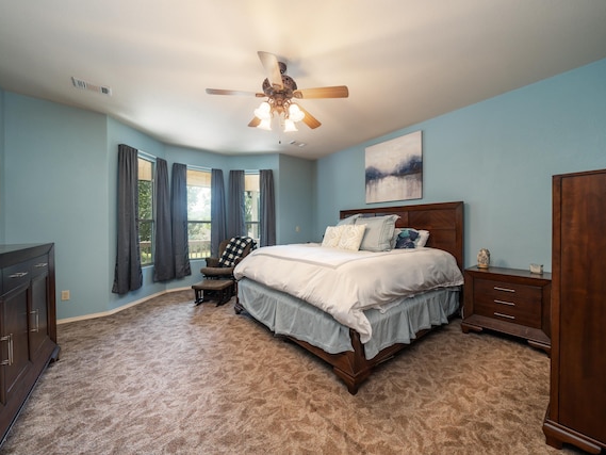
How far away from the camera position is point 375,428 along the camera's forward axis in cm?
139

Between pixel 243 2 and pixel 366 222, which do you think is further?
pixel 366 222

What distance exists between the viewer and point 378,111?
3.12 meters

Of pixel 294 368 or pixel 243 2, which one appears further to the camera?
pixel 294 368

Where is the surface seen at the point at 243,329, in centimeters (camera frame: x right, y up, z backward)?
(-68, -117, -278)

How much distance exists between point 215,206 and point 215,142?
1.23m

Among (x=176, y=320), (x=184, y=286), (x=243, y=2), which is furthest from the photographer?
(x=184, y=286)

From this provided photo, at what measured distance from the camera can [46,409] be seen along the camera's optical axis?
5.16 feet

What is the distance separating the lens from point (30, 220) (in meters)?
2.88

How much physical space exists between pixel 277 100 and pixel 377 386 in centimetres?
248

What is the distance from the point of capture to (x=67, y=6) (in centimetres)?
164

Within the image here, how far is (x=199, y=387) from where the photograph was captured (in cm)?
178

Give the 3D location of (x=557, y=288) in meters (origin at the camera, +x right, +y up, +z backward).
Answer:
(1.32, -0.32, -1.24)

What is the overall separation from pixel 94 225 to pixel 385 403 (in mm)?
3839

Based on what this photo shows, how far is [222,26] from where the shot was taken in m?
1.78

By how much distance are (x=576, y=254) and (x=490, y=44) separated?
5.88 feet

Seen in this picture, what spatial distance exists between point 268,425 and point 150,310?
2.80m

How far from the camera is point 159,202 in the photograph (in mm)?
4149

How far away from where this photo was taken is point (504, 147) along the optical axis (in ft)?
9.03

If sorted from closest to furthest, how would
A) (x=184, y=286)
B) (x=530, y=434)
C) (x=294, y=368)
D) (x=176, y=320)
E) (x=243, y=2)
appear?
1. (x=530, y=434)
2. (x=243, y=2)
3. (x=294, y=368)
4. (x=176, y=320)
5. (x=184, y=286)

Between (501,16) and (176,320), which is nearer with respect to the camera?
(501,16)

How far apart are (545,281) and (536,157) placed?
1.32 m

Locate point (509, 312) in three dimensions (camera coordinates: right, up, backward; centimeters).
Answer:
(205, -85, -237)
